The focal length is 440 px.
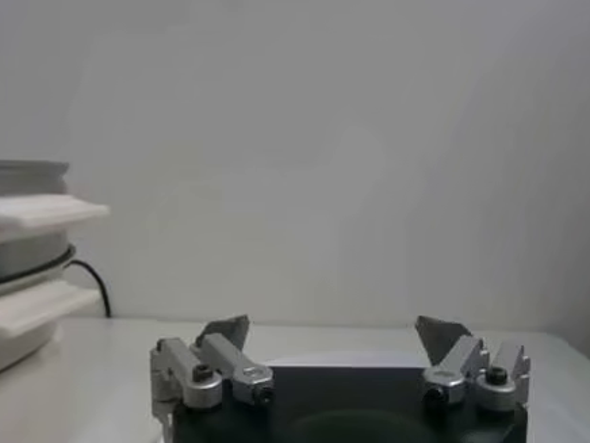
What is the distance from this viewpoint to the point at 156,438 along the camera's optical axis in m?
0.367

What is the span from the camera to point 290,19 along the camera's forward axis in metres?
0.582

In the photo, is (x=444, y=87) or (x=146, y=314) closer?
(x=444, y=87)

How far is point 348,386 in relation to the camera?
5.97 inches

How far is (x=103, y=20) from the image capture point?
0.609m

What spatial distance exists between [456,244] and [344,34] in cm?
31.9

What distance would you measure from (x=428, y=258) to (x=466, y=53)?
274 mm

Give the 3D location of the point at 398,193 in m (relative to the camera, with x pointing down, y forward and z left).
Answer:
(-0.039, 0.597, -0.141)

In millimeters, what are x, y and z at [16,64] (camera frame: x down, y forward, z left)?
(-219, 629, 387)

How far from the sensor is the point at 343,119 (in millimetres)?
592

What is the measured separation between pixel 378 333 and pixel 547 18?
464 millimetres

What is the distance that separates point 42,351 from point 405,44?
52.1cm

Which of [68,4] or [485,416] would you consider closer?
[485,416]

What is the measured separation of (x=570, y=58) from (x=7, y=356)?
0.669 m

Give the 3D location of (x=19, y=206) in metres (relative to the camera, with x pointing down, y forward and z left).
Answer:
(-0.008, 0.255, 0.155)

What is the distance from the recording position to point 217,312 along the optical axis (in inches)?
25.31

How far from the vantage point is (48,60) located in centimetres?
62.4

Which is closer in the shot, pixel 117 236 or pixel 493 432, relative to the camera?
pixel 493 432

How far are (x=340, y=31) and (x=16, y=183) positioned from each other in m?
0.438

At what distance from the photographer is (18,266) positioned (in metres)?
0.282

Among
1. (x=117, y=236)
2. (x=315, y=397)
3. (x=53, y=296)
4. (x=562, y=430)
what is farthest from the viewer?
(x=117, y=236)

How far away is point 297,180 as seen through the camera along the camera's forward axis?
60.8cm

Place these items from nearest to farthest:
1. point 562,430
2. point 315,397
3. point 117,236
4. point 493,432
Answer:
point 493,432
point 315,397
point 562,430
point 117,236
